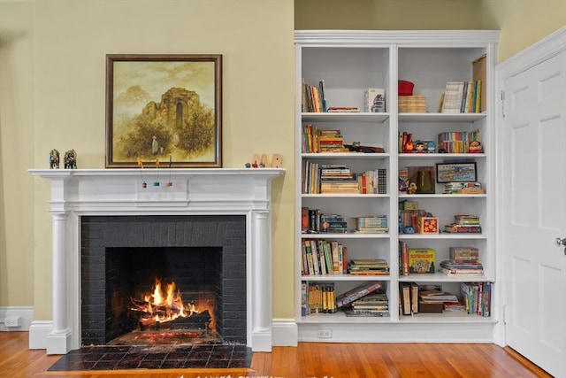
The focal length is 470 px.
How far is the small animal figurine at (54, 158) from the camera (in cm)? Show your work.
Edge pixels: (54, 148), (54, 169)
Actual size ≈ 14.8 cm
Apparent size = 169 − 148 = 21 px
Depth = focal length × actual size / apparent size = 470 × 14.8 / 21 = 331.2 cm
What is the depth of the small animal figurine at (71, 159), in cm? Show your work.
Edge pixels: (70, 149), (70, 169)
Actual size ≈ 14.2 cm
Apparent size = 169 − 149 = 20 px
Depth = focal length × actual size / apparent size = 470 × 14.2 / 20 = 333.7 cm
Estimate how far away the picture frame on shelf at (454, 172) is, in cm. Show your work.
Edge pixels: (436, 173), (477, 172)
Actual size ≈ 33.8 cm
Apparent size = √((477 − 436)² + (173 − 172)²) = 41 px
Depth = focal length × actual size / apparent size = 470 × 33.8 / 41 = 387.5 cm
